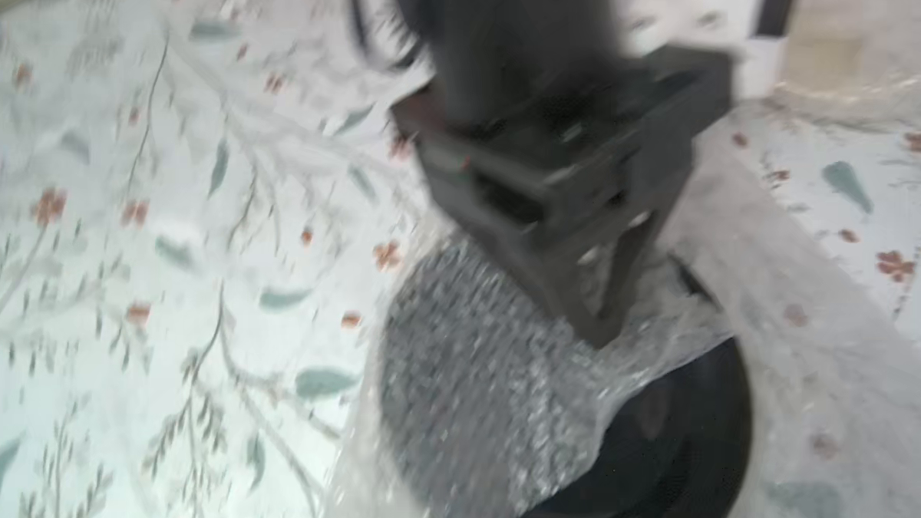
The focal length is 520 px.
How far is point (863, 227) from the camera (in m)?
0.266
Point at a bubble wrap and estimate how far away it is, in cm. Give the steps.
Position in the image: (499, 397)
Endpoints: (425, 257), (600, 440)
Apparent size = √((600 − 425)² + (440 − 257)²) = 253 px
True size ≈ 11.1 cm
Depth = focal length × true size / apparent size = 520 × 11.1 / 253 = 22.8 cm
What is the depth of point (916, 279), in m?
0.255
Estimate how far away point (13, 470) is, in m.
0.216
